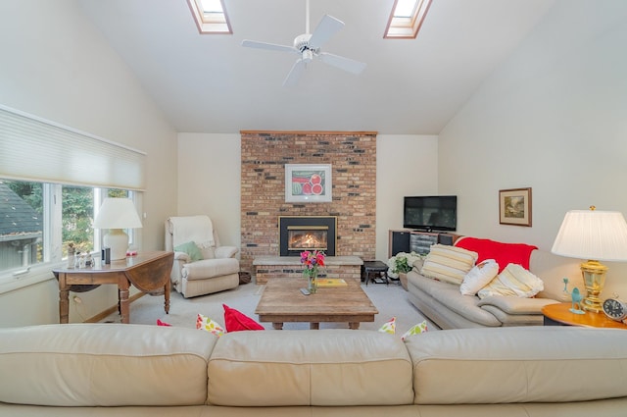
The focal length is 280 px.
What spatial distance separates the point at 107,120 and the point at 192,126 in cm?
166

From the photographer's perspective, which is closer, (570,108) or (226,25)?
(570,108)

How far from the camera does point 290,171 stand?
4.84 m

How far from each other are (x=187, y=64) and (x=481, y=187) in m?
4.09

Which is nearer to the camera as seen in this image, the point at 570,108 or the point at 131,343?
the point at 131,343

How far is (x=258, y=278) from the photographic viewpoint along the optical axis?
4.39 m

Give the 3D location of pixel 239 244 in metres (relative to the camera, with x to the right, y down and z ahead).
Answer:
(-1.29, 0.63, 4.91)

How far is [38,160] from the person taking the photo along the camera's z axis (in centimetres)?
230

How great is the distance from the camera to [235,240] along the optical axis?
16.1 feet

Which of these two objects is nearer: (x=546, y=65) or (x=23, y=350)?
(x=23, y=350)

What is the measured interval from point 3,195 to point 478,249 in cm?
434

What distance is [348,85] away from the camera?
152 inches

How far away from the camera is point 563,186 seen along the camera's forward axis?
2562 millimetres

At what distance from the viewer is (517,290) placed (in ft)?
7.64

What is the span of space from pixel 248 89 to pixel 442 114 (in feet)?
9.77

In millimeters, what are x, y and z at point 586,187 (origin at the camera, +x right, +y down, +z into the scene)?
(2267, -171, 2348)

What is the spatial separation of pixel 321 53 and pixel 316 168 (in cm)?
258

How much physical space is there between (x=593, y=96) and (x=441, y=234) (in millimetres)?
2374

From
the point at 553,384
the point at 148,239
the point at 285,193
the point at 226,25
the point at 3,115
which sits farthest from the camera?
the point at 285,193

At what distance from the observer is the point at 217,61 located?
3.44 m

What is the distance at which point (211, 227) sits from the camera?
14.6ft

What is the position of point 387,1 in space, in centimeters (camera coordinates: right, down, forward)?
(73, -204, 278)

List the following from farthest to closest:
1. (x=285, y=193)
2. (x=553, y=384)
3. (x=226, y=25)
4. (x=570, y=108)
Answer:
(x=285, y=193)
(x=226, y=25)
(x=570, y=108)
(x=553, y=384)
